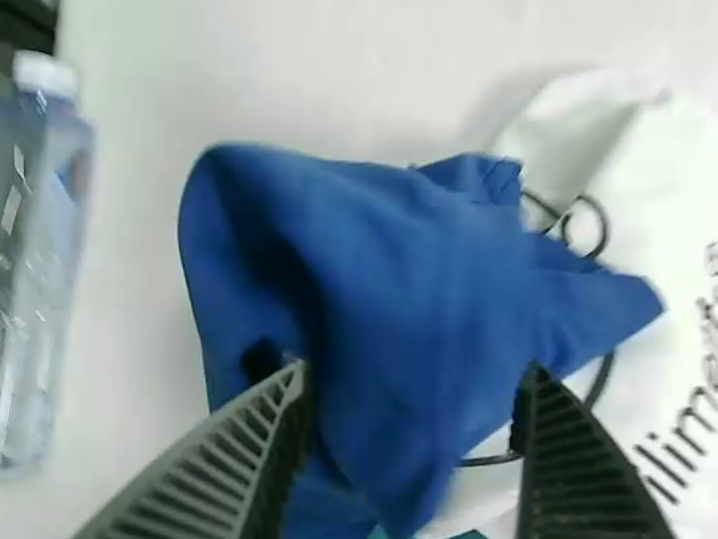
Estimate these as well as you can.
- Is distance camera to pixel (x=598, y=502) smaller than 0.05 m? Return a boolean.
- false
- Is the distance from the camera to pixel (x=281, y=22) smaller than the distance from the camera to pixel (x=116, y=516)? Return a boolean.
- false
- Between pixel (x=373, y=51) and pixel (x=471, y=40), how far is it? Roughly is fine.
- 0.05 m
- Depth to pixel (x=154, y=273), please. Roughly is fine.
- 0.35 m
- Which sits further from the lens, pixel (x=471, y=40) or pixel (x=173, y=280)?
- pixel (x=173, y=280)
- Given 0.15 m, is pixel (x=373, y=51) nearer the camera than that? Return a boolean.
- false
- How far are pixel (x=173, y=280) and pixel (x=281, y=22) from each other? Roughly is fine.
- 0.16 m
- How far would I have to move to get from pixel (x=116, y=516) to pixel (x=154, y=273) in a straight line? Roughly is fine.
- 0.29 m
